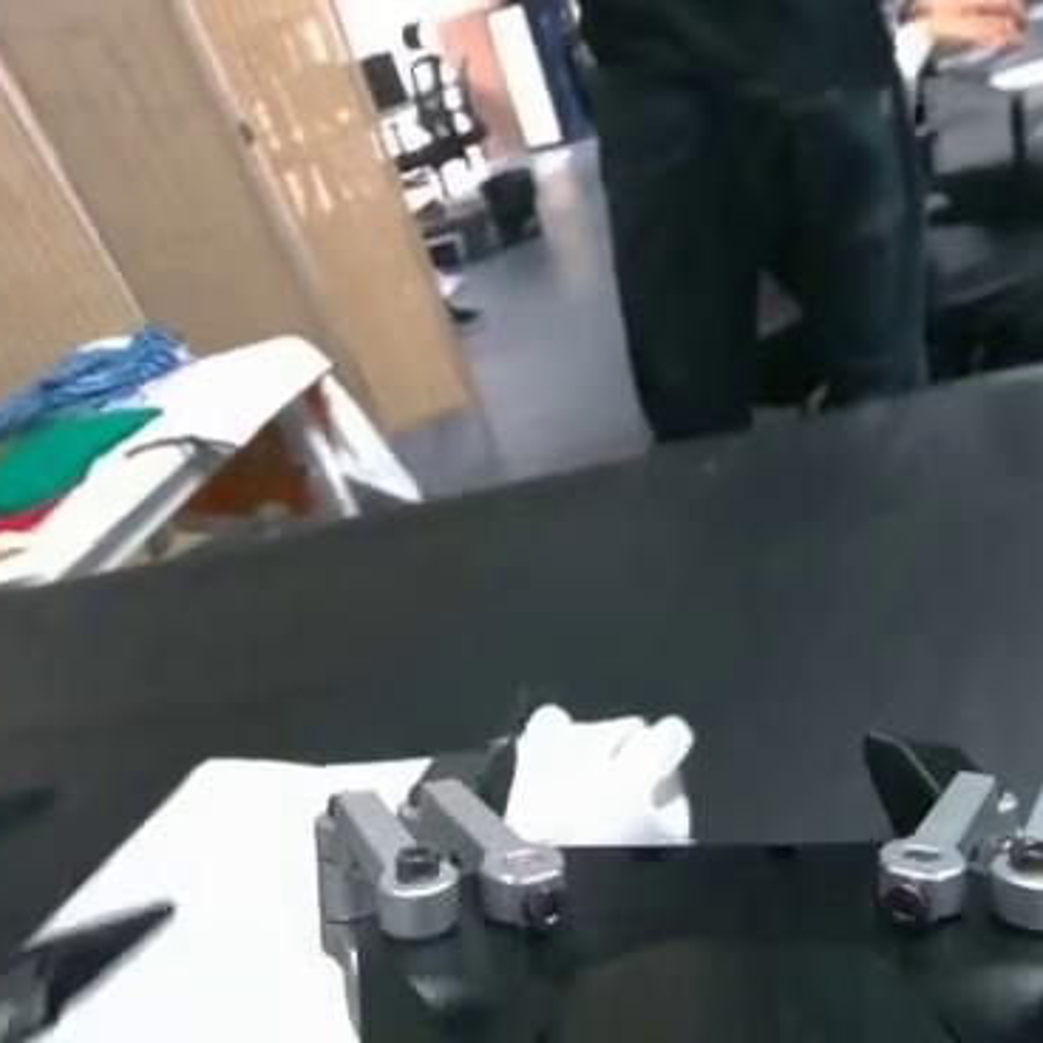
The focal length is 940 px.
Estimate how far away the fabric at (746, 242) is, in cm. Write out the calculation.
True size ~ 35.3 cm
Endpoints: (617, 260), (920, 218)
Size in pixels = sqrt((920 - 617)**2 + (260 - 218)**2) = 306 px
Depth = focal length * true size / size in pixels = 940 * 35.3 / 306 = 108.4 cm
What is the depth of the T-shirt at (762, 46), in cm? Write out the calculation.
True size ~ 31.8 cm
Endpoints: (590, 46), (891, 46)
Size in pixels = 891 - 590 = 301 px
Depth = focal length * true size / size in pixels = 940 * 31.8 / 301 = 99.3 cm
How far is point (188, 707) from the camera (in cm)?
57.5
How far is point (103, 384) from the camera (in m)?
1.221
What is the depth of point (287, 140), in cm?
225.8
